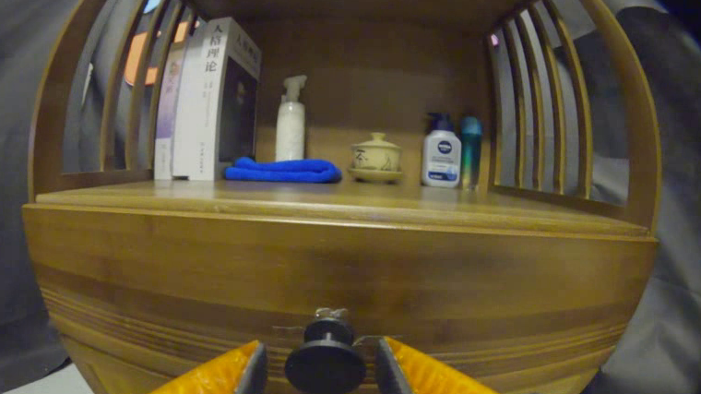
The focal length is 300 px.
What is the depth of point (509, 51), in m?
0.312
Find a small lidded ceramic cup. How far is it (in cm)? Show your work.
Position in the image: (375, 157)
Opposite edges: (352, 157), (400, 157)
Span in the image = 400 - 352 = 48 px
Actual span: about 6.8 cm
Distance from the camera = focal length * actual span / span in the image = 300 * 6.8 / 48 = 42.5 cm
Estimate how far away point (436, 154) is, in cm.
43.4
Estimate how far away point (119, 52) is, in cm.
22.0
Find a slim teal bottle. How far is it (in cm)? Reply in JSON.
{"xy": [470, 149], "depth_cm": 43.9}
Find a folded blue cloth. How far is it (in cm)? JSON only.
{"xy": [281, 169], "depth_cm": 34.5}
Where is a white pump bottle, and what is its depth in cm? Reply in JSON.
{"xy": [291, 119], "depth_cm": 42.2}
